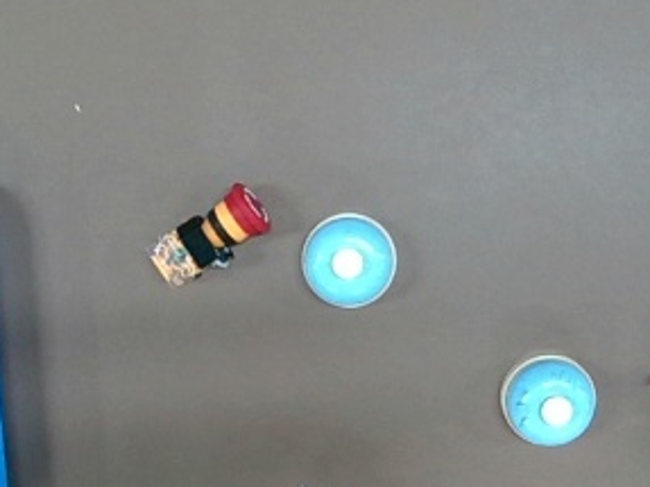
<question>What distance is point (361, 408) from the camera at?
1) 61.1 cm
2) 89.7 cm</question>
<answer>1) 61.1 cm</answer>
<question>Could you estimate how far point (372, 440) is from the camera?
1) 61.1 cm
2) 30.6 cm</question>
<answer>1) 61.1 cm</answer>
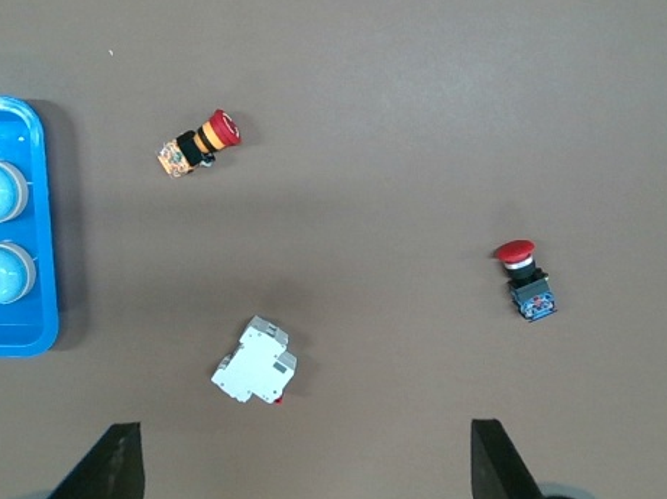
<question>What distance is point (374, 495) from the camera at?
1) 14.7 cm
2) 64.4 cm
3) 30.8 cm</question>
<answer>2) 64.4 cm</answer>
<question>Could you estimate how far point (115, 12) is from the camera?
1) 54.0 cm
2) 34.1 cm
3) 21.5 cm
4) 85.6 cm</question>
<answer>1) 54.0 cm</answer>
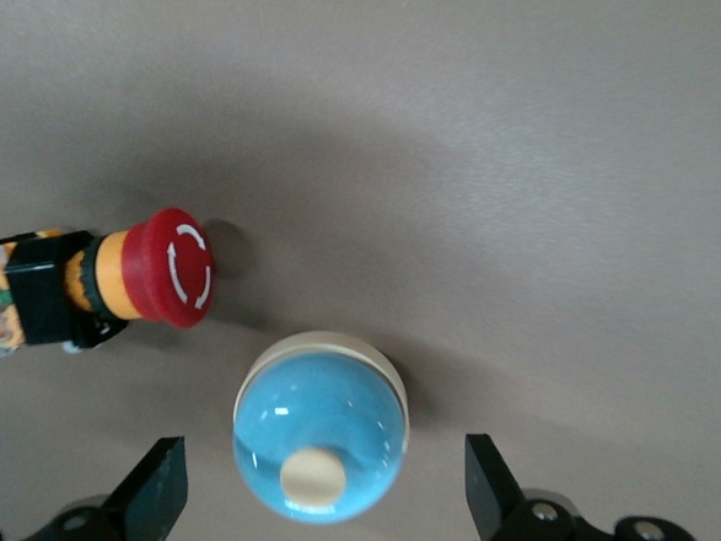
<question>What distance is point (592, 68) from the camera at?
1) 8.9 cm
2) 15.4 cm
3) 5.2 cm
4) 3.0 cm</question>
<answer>2) 15.4 cm</answer>
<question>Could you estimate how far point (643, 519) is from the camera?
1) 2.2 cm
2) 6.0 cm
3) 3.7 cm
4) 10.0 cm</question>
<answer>4) 10.0 cm</answer>
